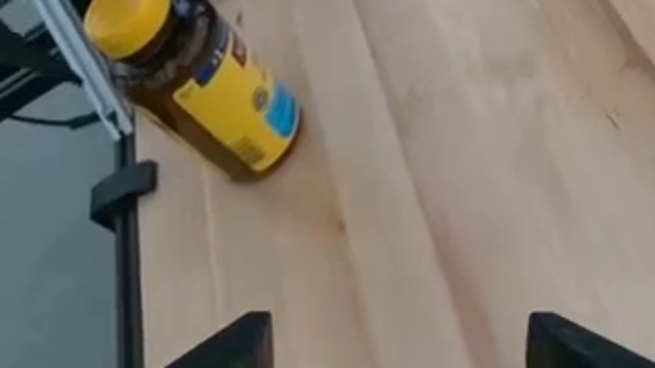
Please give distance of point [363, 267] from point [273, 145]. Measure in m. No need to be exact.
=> My estimate is 0.10 m.
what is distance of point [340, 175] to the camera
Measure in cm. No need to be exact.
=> Point [340, 175] sits about 40 cm away.
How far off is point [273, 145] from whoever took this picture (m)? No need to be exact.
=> That's 0.42 m.
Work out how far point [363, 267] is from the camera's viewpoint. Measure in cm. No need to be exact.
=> Point [363, 267] sits about 36 cm away.
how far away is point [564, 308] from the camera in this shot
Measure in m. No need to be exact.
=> 0.30 m or so.
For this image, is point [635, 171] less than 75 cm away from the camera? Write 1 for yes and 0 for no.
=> 1
